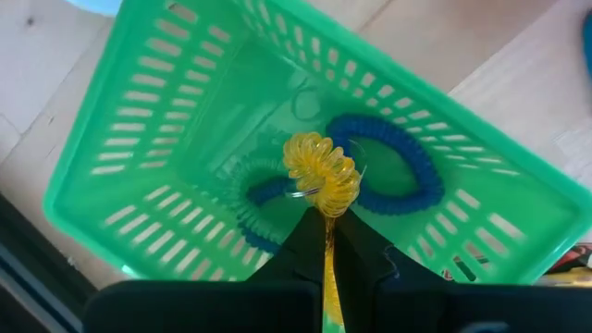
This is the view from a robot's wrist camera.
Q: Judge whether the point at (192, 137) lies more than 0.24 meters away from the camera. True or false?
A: False
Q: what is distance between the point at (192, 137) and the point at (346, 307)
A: 0.113 meters
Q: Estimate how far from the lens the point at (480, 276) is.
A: 0.103 meters
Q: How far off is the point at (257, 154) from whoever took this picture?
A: 0.152 meters
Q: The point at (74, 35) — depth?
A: 0.155 meters
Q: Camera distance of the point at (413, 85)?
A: 0.084 meters
